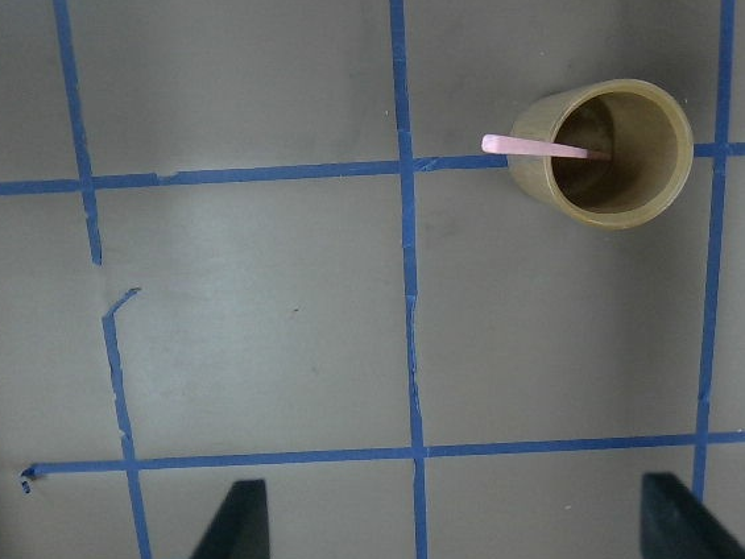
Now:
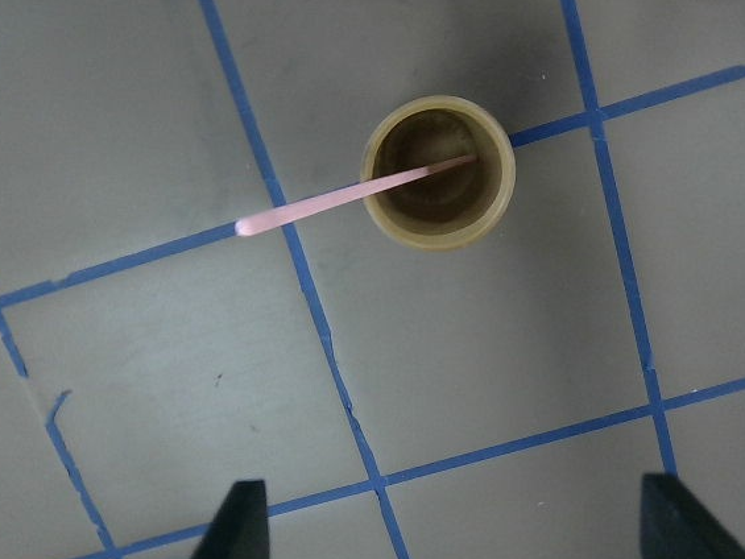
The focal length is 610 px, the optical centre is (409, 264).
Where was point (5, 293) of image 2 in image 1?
[105, 175]
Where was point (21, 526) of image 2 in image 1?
[44, 416]
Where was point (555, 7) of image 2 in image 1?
[715, 39]
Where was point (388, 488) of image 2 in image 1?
[427, 459]
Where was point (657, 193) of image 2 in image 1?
out of view
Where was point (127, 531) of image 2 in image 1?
[152, 445]
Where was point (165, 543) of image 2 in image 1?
[188, 466]
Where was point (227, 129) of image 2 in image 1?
[377, 72]
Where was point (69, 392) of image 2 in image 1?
[138, 290]
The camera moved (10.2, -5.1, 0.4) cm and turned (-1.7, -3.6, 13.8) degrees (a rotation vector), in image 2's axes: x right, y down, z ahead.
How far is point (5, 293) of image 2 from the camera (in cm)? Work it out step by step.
In image 1: (105, 175)
Lens distortion: small
With the camera's turn undone = (105, 175) rotated by (1.7, 3.6, -13.8) degrees = (136, 228)
Disparity in x = 136 − 5 = 131 px
Pixels from centre = 136 − 409 = -273 px
Depth = (focal length × move right − pixels from centre × move ahead) / disparity = (610 × 10.2 − (-273) × 0.4) / 131 = (6222 − (-109.2)) / 131 = 6331.2 / 131 = 48.3 cm
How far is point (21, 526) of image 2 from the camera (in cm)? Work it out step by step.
In image 1: (44, 416)
Lens distortion: small
With the camera's turn undone = (44, 416) rotated by (1.7, 3.6, -13.8) degrees = (139, 467)
Disparity in x = 139 − 21 = 118 px
Pixels from centre = 139 − 409 = -270 px
Depth = (focal length × move right − pixels from centre × move ahead) / disparity = (610 × 10.2 − (-270) × 0.4) / 118 = (6222 − (-108)) / 118 = 6330 / 118 = 53.6 cm
